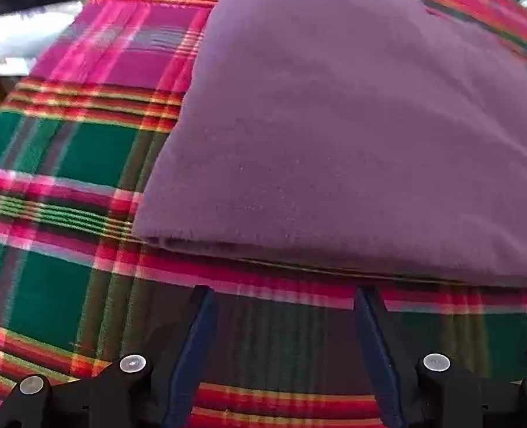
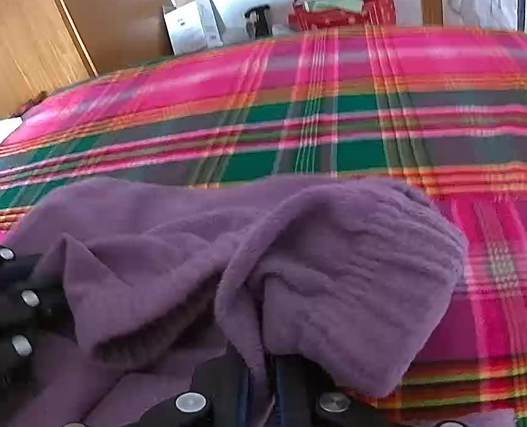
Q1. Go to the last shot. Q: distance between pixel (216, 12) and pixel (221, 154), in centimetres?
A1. Roughly 127.7 cm

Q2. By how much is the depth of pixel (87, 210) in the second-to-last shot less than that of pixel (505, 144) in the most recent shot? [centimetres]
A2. 8.0 cm

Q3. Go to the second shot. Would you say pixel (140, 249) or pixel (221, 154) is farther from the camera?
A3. Pixel (221, 154)

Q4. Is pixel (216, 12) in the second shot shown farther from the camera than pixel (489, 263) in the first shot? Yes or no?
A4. Yes

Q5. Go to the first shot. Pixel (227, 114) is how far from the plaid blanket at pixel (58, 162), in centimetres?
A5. Roughly 9.3 cm

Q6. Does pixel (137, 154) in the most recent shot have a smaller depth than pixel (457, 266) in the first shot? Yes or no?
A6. No

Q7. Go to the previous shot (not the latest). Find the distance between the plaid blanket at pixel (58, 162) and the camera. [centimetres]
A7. Roughly 16.3 cm

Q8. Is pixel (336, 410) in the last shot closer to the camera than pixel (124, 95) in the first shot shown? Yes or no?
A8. Yes

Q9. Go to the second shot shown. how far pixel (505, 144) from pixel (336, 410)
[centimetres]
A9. Roughly 24.5 cm

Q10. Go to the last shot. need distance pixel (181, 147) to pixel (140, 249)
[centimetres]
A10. Roughly 19.6 cm

